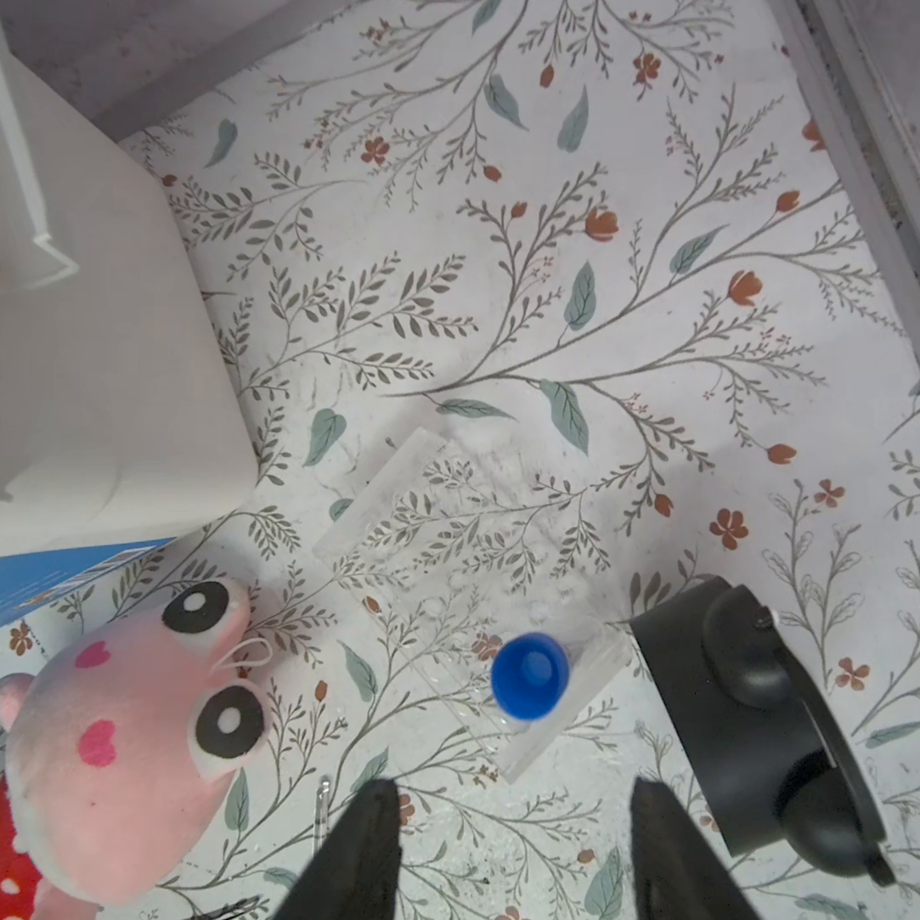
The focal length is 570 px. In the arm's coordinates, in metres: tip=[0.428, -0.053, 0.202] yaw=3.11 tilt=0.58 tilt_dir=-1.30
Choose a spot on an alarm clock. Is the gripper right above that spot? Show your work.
Alarm clock: pixel (755, 726)
Where the gripper would land: (582, 632)
Offset right in the picture ≈ 0.059 m
Offset up in the picture ≈ -0.013 m
Picture right, in the arm's axes = (cos(yaw), sin(yaw)) = (cos(3.11), sin(3.11)) = (-1.000, 0.032)
Picture up, in the arm's axes = (-sin(yaw), cos(yaw)) = (-0.032, -1.000)
Move = offset right × picture right + offset up × picture up = 0.059 × (-1.000, 0.032) + (-0.013) × (-0.032, -1.000) = (-0.059, 0.015) m
Target = tip + move = (0.428, -0.053) + (-0.059, 0.015) = (0.369, -0.038) m
Length of the move = √((-0.059)² + 0.015²) = 0.061 m
Lined up (within 0.02 m)? 0.061 ≥ 0.02, so no
